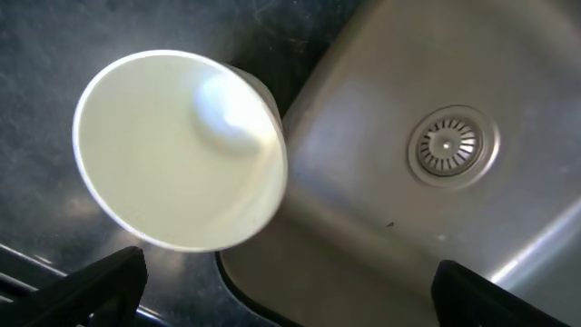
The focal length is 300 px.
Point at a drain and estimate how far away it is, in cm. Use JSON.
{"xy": [455, 142], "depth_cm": 37.7}
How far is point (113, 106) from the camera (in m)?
0.111
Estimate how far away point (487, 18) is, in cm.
31.8
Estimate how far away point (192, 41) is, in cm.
17.1
